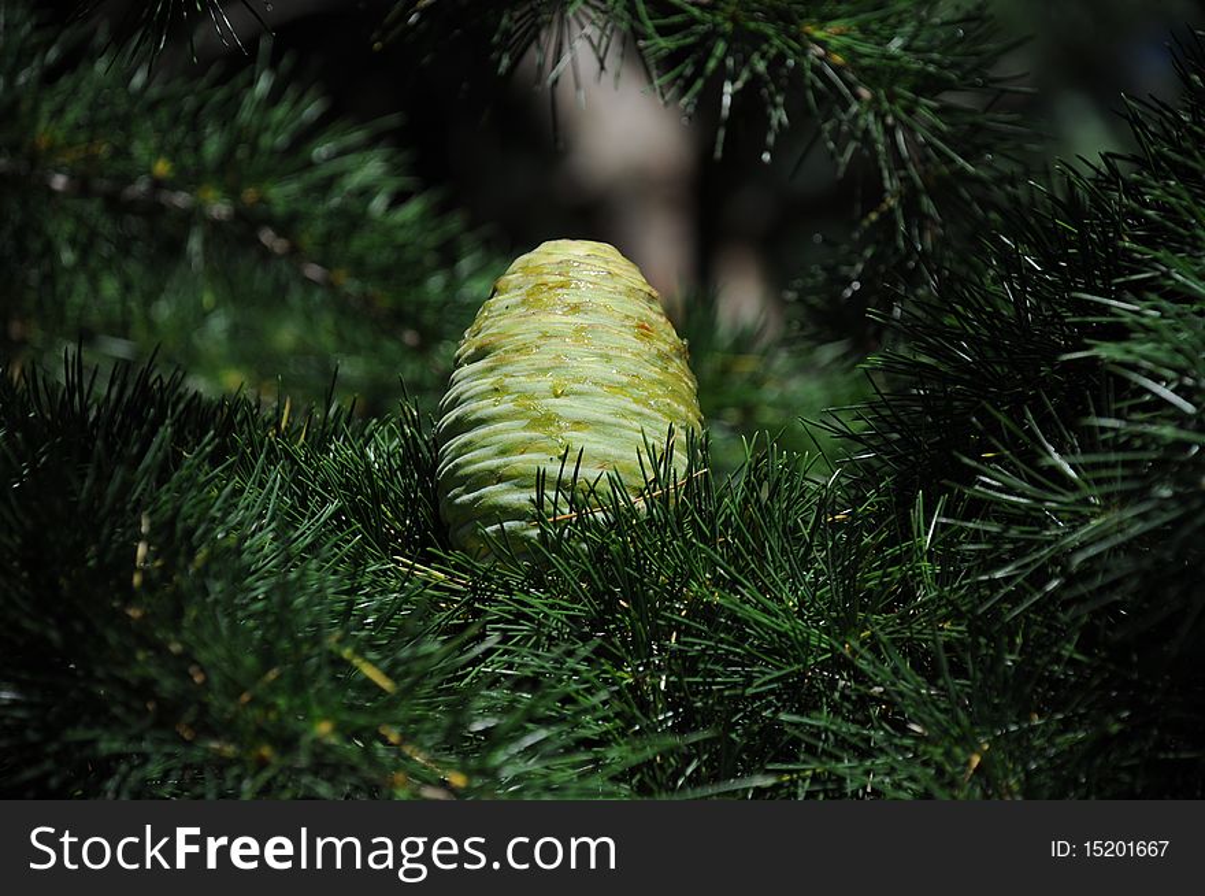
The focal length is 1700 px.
depth to the green pine cone located at (556, 388): 39.3 cm
the green pine cone located at (556, 388) measured width: 4.9 cm
